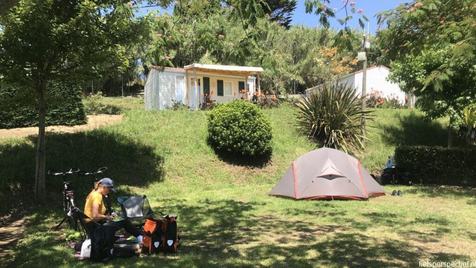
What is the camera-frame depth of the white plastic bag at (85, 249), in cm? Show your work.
Edges: (86, 239), (84, 258)
Real span across the line of sight ≈ 27.2 cm
Apparent span = √((86 − 84)² + (258 − 239)²) = 19 px
Focal length ≈ 360 px
Depth = focal length × real span ÷ apparent span = 360 × 27.2 ÷ 19 = 515.4 cm
